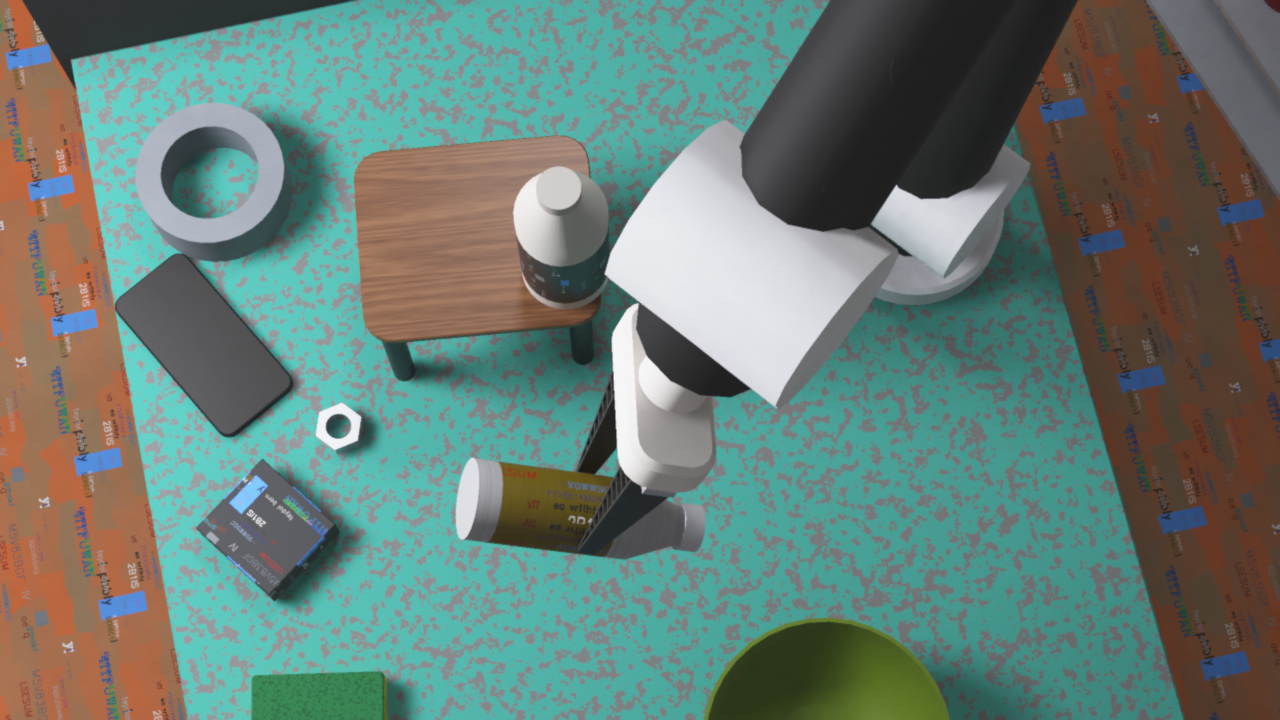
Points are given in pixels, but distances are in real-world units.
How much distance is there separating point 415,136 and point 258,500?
323 mm

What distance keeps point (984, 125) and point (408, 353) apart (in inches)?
18.52

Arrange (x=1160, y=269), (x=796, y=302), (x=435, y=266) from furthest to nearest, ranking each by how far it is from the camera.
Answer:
1. (x=1160, y=269)
2. (x=435, y=266)
3. (x=796, y=302)

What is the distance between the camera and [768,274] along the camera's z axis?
1.240m

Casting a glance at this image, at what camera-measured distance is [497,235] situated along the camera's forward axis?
5.830 feet

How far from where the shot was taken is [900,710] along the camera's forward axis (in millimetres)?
1796

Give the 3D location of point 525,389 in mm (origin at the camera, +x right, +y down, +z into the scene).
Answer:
(-89, 23, 1884)

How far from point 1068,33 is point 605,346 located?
1049 millimetres

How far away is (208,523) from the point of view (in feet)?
5.991

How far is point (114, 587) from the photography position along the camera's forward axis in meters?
2.569

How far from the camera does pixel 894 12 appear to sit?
1.222 metres

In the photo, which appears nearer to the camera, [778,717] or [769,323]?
[769,323]

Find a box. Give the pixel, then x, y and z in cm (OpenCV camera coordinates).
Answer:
[268,529], at (-27.9, 12.7, 182.5)

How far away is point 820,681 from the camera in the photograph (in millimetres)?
1814

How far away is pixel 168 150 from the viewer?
6.193 feet

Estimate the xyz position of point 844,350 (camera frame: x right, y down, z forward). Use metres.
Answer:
(0.159, -0.007, 1.893)

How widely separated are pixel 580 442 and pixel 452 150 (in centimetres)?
24.9

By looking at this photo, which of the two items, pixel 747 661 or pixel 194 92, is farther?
pixel 194 92
